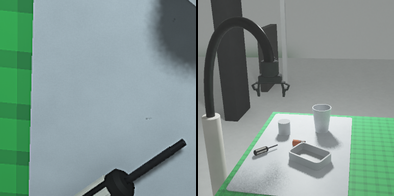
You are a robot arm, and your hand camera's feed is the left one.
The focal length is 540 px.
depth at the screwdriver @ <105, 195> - 0.347 m
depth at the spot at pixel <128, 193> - 0.348 m
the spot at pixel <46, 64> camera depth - 0.328 m
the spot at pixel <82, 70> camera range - 0.329 m
